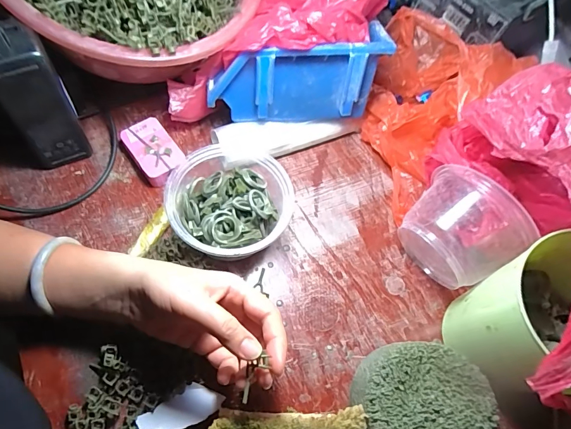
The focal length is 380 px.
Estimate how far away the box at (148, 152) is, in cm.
40.8
